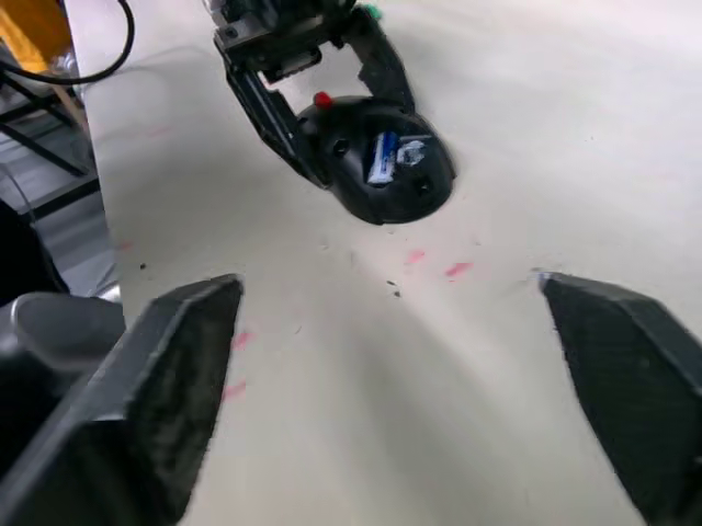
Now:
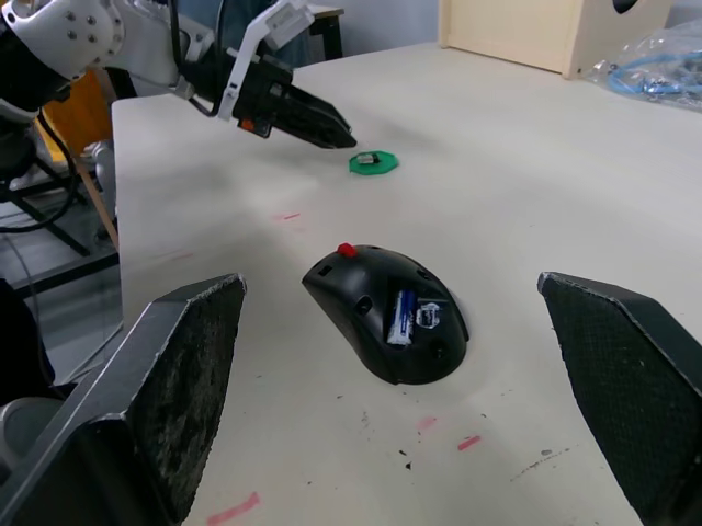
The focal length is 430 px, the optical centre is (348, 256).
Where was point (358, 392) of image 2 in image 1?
[343, 237]
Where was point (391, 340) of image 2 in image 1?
[371, 179]
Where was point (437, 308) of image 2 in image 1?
[421, 145]
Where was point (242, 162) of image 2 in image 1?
[210, 34]
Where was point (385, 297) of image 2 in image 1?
[364, 140]
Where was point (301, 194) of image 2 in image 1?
hidden
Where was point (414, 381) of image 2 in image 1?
[399, 220]
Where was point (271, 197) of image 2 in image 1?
hidden
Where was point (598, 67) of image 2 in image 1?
out of view
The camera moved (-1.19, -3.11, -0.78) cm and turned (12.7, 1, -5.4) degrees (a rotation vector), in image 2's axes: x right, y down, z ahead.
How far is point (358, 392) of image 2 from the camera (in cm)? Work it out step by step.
In image 1: (343, 237)
Lens distortion: small
With the camera's turn undone = (343, 237) rotated by (-12.7, -1, 5.4) degrees = (333, 332)
Shift in y = 332 - 392 = -60 px
Pixels from centre = 332 - 256 = 76 px
Depth = (focal length · move down - pixels from centre · move ahead) / shift = (430 · (-3.11) - 76 · (-0.78)) / (-60) = (-1337.3 - (-59.28)) / (-60) = -1278.02 / (-60) = 21.3 cm
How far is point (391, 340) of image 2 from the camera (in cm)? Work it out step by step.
In image 1: (371, 179)
Lens distortion: small
With the camera's turn undone = (371, 179) rotated by (-12.7, -1, 5.4) degrees = (366, 277)
Shift in y = 277 - 340 = -63 px
Pixels from centre = 277 - 256 = 21 px
Depth = (focal length · move down - pixels from centre · move ahead) / shift = (430 · (-3.11) - 21 · (-0.78)) / (-63) = (-1337.3 - (-16.38)) / (-63) = -1320.92 / (-63) = 21.0 cm
